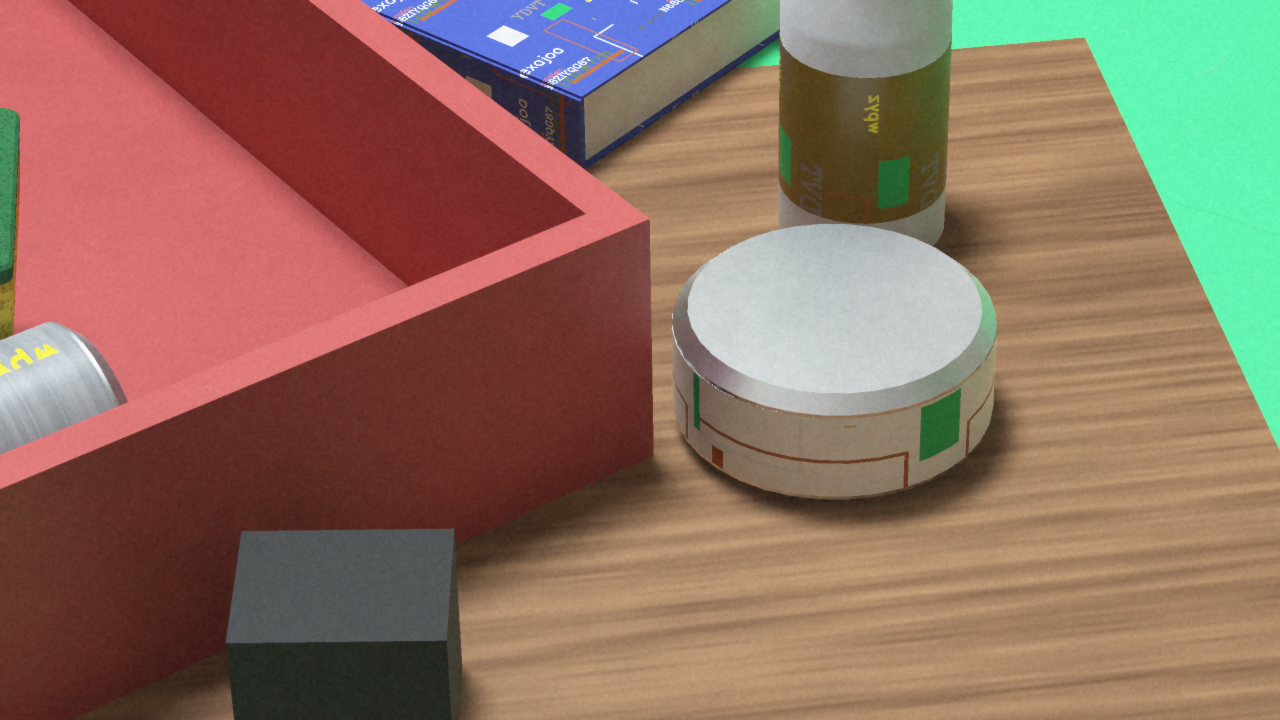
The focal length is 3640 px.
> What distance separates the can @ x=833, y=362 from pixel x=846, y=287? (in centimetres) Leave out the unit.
3.4
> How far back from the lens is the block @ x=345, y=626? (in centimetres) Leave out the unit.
83.9
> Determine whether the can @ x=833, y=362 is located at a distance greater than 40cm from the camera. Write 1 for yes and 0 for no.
1
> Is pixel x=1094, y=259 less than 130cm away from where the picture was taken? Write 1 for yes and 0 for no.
1
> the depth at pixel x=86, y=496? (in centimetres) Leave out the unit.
84.7
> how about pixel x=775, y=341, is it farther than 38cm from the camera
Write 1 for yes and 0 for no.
1
